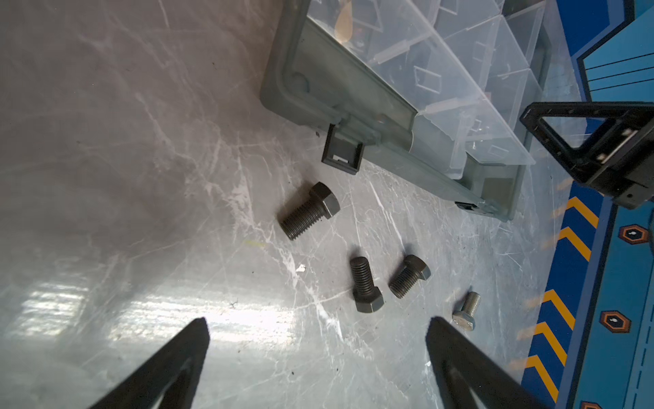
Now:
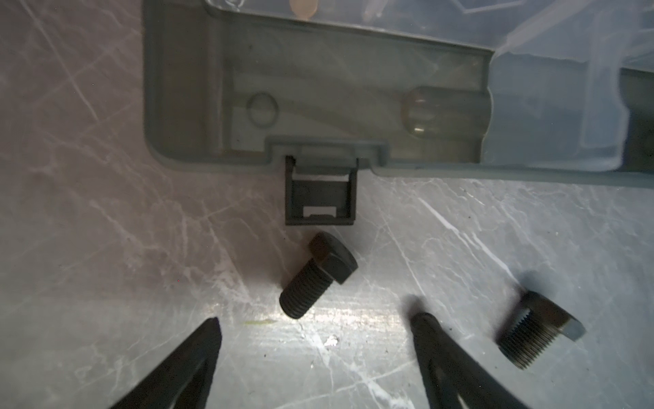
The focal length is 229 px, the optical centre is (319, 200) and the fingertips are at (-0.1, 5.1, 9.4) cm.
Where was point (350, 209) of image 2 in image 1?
[357, 164]
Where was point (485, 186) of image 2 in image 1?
[400, 186]
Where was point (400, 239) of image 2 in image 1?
[355, 205]
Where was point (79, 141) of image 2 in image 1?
[143, 36]
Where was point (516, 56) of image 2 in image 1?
[425, 119]
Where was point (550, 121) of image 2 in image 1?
[434, 160]
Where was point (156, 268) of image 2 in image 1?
[182, 175]
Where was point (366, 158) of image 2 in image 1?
[375, 136]
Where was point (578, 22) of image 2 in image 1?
[453, 114]
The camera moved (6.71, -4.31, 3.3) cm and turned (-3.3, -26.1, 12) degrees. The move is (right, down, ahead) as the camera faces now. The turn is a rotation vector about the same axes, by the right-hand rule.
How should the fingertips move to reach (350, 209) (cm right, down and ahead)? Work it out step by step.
Same point in image 1: (357, 164)
Lens distortion: small
Corrected for the turn = (357, 164) rotated by (3.3, 26.1, -12) degrees = (470, 120)
Disparity in x = 470 − 350 = 120 px
Pixels from centre = 470 − 319 = 151 px
Depth = (focal length × move right − pixels from centre × move ahead) ÷ disparity = (229 × 6.71 − 151 × 3.3) ÷ 120 = (1536.59 − 498.3) ÷ 120 = 1038.29 ÷ 120 = 8.7 cm
Right of the camera = (x − centre x) × depth ÷ focal length = (350 − 319) × 8.7 ÷ 229 = 1.2 cm
Down from the camera = (y − centre y) × depth ÷ focal length = (209 − 200) × 8.7 ÷ 229 = 0.3 cm
Offset = (right, down, depth) − fingertips = (1.2, 0.3, 8.7) − (-0.1, 5.1, 9.4) = (1.3, -4.8, -0.7) cm
If I closed now, would that point be between the fingertips? no
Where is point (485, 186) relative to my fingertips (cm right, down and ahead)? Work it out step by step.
Same point in image 1: (400, 186)
Lens distortion: small
Corrected for the turn = (400, 186) rotated by (3.3, 26.1, -12) degrees = (544, 129)
Disparity in x = 544 − 485 = 59 px
Pixels from centre = 544 − 319 = 225 px
Depth = (focal length × move right − pixels from centre × move ahead) ÷ disparity = (229 × 6.71 − 225 × 3.3) ÷ 59 = (1536.59 − 742.5) ÷ 59 = 794.09 ÷ 59 = 13.5 cm
Right of the camera = (x − centre x) × depth ÷ focal length = (485 − 319) × 13.5 ÷ 229 = 9.8 cm
Down from the camera = (y − centre y) × depth ÷ focal length = (186 − 200) × 13.5 ÷ 229 = -0.8 cm
Offset = (right, down, depth) − fingertips = (9.8, -0.8, 13.5) − (-0.1, 5.1, 9.4) = (9.9, -5.9, 4.1) cm
If I closed now, would that point be between the fingertips? no
